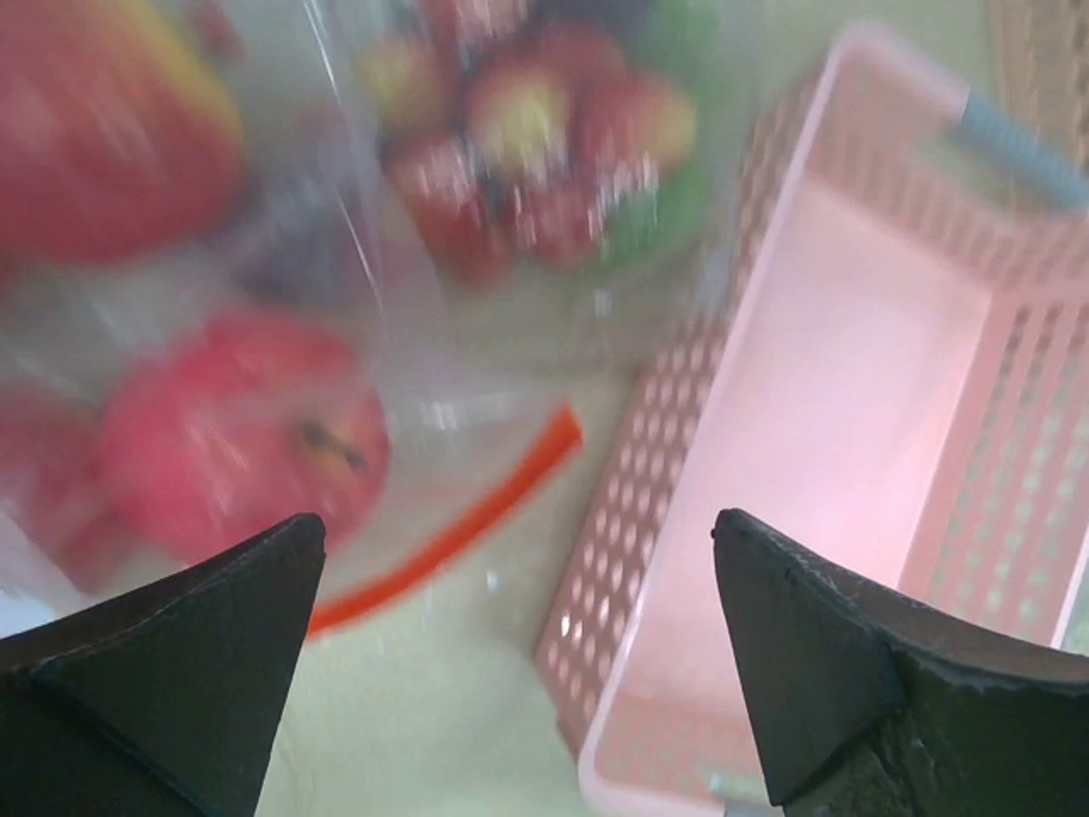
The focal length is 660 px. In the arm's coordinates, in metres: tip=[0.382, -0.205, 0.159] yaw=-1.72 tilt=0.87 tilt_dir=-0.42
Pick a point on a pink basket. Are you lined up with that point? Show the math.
Pink basket: pixel (890, 404)
Where the gripper would land if lowered straight down: (494, 512)
Offset right in the picture ≈ 0.248 m
Offset up in the picture ≈ 0.032 m
Picture right, in the arm's axes = (cos(yaw), sin(yaw)) = (cos(-1.72), sin(-1.72)) = (-0.149, -0.989)
Picture up, in the arm's axes = (-sin(yaw), cos(yaw)) = (0.989, -0.149)
Move = offset right × picture right + offset up × picture up = 0.248 × (-0.149, -0.989) + 0.032 × (0.989, -0.149) = (-0.005, -0.250) m
New position = tip + move = (0.382, -0.205) + (-0.005, -0.250) = (0.377, -0.455) m
Distance to move = √((-0.005)² + (-0.250)²) = 0.250 m
Lined up (within 0.02 m)? 0.250 ≥ 0.02, so no
